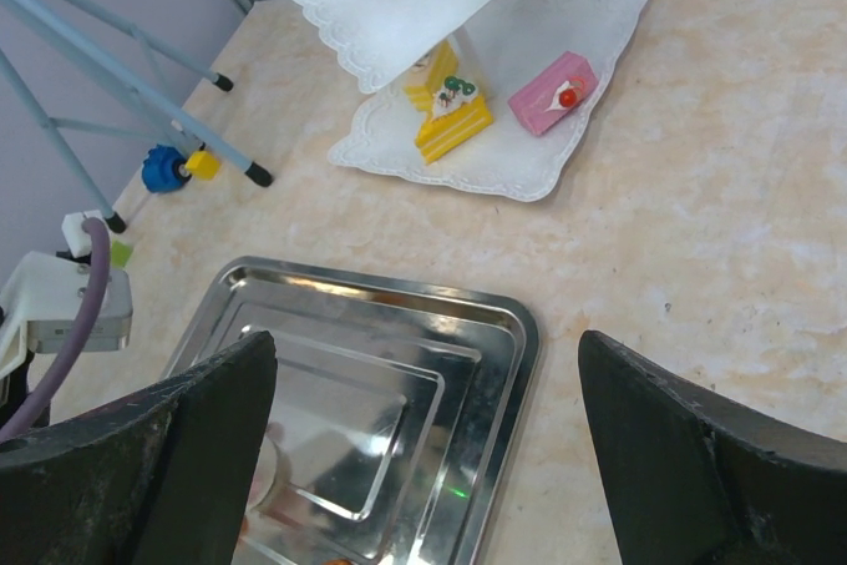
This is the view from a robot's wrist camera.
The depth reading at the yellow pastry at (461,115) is forty-seven centimetres.
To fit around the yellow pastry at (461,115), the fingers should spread four centimetres.
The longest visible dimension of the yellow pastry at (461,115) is six centimetres.
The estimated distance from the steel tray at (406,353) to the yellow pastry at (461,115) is twenty-one centimetres.
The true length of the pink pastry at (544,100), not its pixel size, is seven centimetres.
